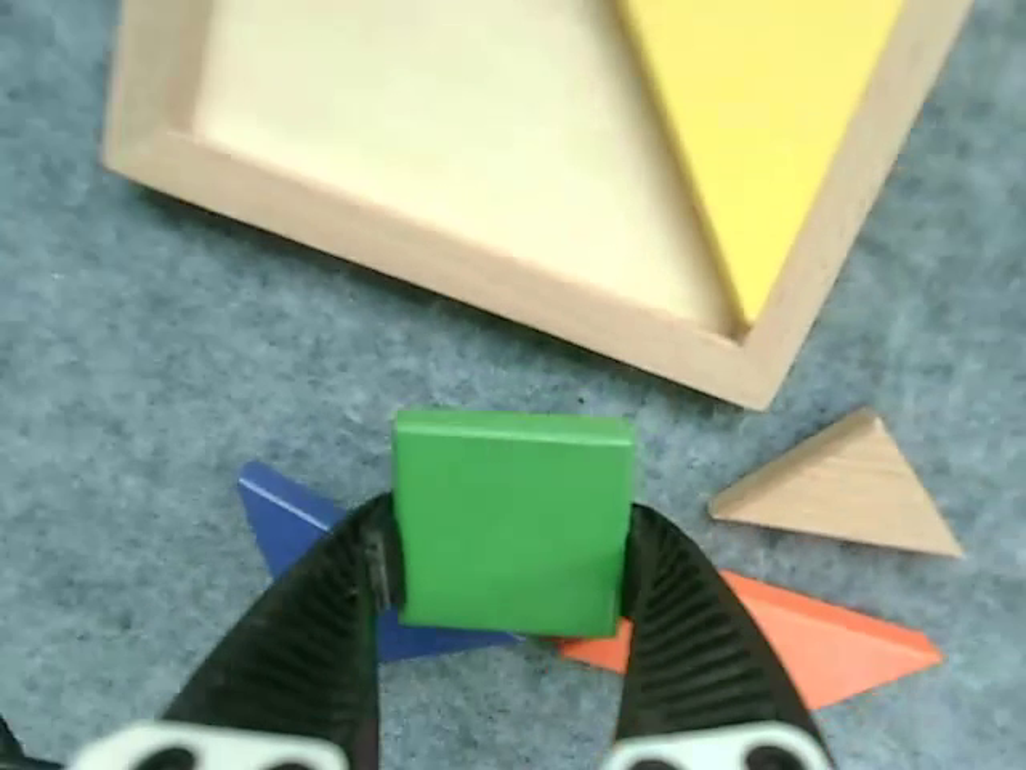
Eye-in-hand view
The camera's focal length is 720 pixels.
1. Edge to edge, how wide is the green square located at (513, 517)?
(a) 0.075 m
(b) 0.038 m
(b)
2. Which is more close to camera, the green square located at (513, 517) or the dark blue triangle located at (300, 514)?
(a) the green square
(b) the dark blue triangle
(a)
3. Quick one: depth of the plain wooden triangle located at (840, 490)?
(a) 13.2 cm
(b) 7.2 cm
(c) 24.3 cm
(a)
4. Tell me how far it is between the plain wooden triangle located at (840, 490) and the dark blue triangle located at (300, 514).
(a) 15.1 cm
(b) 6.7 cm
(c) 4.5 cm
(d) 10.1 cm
(d)
